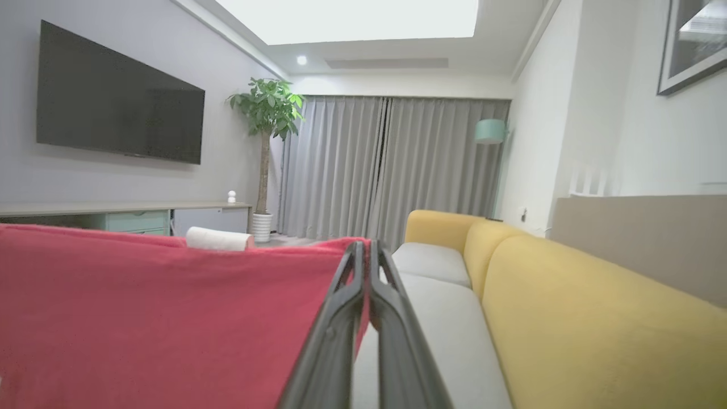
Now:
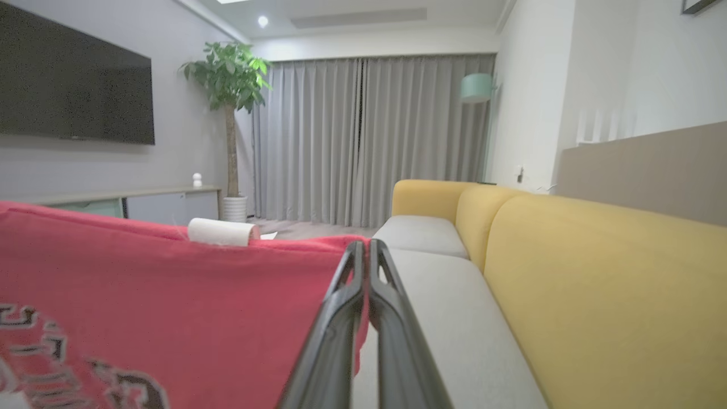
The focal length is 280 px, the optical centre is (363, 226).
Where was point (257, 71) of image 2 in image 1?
[293, 105]
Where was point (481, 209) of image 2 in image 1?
[484, 244]
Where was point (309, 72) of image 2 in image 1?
[339, 107]
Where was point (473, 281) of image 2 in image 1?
[469, 307]
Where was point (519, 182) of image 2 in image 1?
[522, 221]
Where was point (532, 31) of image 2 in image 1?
[540, 89]
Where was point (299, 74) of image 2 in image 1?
[329, 108]
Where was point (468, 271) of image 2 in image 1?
[468, 298]
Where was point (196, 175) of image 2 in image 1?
[231, 192]
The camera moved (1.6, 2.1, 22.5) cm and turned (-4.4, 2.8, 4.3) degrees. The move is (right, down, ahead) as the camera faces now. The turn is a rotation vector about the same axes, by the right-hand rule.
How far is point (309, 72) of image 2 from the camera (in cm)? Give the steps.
Same point in image 1: (339, 107)
Lens distortion: small
Corrected for the turn = (339, 107) rotated by (4.4, -2.8, -4.3) degrees = (314, 83)
Disparity in y = 83 - 72 = 11 px
Pixels from centre = 83 - 226 = -143 px
Depth = (focal length * move down - pixels from centre * move ahead) / disparity = (280 * 2.1 - (-143) * 22.5) / 11 = (588 - (-3217.5)) / 11 = 3805.5 / 11 = 346.0 cm
